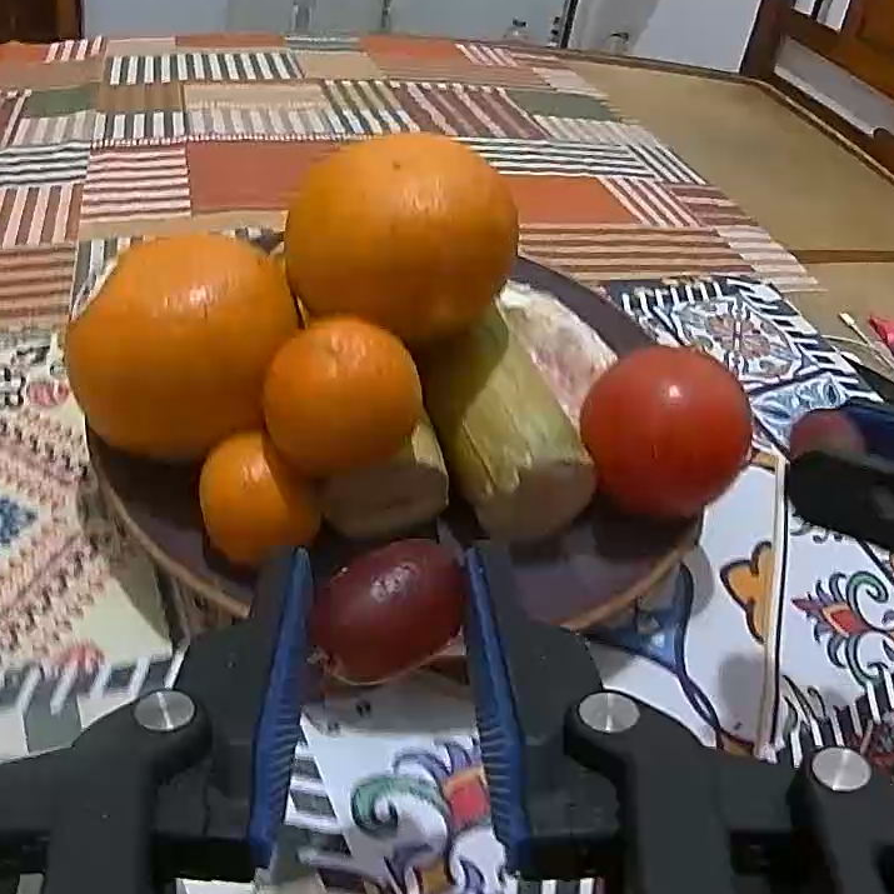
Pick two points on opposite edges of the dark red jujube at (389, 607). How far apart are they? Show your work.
Actual size ≈ 2.1 cm
Edge pixels: (369, 552), (413, 671)
Size in the image = √((413 − 369)² + (671 − 552)²) = 127 px
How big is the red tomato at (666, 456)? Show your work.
Actual size ≈ 4.7 cm
Edge pixels: (666, 346), (666, 520)
Size in the image = 520 − 346 = 174 px
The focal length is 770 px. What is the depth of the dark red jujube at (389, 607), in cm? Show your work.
Distance = focal length × actual size / size in the image = 770 × 2.1 / 127 = 12.7 cm
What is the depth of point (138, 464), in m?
0.205
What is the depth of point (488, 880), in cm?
14.4
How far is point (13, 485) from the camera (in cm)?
21.9
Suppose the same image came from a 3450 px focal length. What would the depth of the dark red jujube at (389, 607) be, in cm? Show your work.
Distance = focal length × actual size / size in the image = 3450 × 2.1 / 127 = 57.0 cm
